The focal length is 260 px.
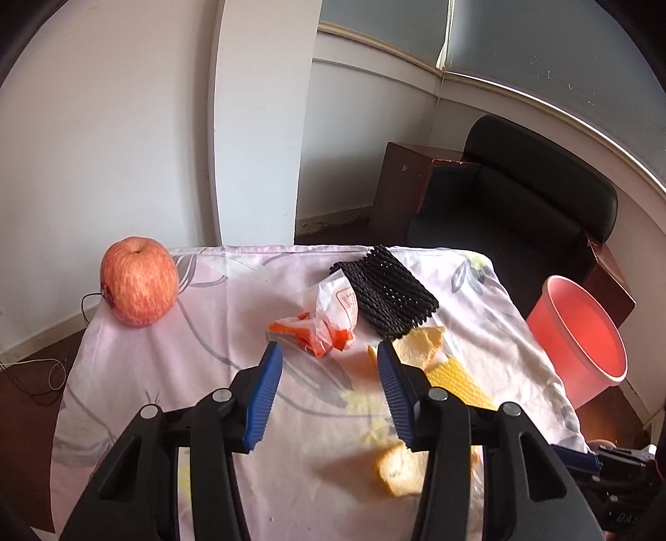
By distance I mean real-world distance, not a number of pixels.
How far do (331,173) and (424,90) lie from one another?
0.746 meters

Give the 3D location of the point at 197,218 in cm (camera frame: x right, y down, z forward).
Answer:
(-44.5, -21.1, 75.5)

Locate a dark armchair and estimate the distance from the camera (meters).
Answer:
[529,212], 0.789 meters

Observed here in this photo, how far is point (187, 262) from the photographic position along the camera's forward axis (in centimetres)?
24.7

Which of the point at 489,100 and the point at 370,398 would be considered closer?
the point at 370,398

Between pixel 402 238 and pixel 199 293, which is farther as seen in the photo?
pixel 402 238

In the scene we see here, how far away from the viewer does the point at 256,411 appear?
7.4 centimetres

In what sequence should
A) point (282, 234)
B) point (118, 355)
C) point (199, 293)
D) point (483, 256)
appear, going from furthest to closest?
point (282, 234)
point (483, 256)
point (199, 293)
point (118, 355)

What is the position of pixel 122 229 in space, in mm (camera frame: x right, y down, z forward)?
(-658, -165, 596)

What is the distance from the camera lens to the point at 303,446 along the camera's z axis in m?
0.150

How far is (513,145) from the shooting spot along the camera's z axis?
0.807 meters

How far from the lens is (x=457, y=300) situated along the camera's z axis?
0.284 m

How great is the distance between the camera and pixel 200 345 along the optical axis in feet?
0.640

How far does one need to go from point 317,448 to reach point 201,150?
2.581 ft

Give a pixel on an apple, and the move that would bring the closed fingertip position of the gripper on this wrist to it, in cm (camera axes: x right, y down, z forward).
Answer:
(139,286), offset (-15.6, -3.1, 3.6)

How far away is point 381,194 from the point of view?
2.784ft

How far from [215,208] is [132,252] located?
58.0cm

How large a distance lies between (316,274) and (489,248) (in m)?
0.644

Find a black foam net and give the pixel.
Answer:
[389, 298]

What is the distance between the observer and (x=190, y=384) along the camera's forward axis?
167 millimetres
